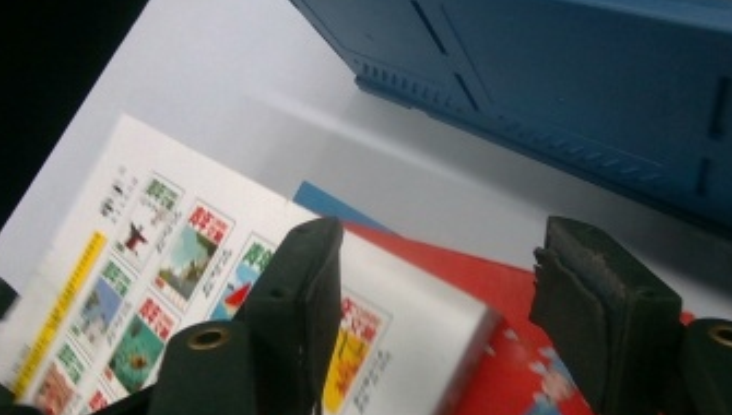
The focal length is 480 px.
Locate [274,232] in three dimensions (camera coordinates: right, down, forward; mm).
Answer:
(-29, 8, 153)

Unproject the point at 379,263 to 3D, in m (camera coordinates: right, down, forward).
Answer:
(0.004, 0.017, 0.146)

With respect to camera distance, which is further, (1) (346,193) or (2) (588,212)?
(1) (346,193)

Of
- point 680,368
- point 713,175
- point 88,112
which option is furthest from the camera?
point 88,112

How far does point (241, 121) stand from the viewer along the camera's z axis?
0.292 m

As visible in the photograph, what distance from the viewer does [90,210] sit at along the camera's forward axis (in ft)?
0.687

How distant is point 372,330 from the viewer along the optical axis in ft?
0.457

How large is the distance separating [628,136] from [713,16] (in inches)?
2.10

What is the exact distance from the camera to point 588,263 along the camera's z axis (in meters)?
0.080

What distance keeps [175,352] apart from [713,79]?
107 mm

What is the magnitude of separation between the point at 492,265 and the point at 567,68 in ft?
0.186

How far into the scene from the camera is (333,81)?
0.264 metres

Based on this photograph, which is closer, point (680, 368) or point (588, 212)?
point (680, 368)

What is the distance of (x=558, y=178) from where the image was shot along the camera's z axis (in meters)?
0.182

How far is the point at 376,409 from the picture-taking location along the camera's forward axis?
0.430 feet

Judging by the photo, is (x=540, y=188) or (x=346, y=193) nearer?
(x=540, y=188)

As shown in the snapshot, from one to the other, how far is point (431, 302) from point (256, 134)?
0.182m

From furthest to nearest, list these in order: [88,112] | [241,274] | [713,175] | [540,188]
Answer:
1. [88,112]
2. [540,188]
3. [241,274]
4. [713,175]

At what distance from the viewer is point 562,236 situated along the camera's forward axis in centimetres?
9.0

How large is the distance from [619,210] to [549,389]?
80 mm

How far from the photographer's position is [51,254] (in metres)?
0.214

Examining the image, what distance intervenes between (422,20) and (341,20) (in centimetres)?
5.3

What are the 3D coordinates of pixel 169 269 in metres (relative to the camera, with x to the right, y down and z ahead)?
(-0.069, 0.022, 0.172)
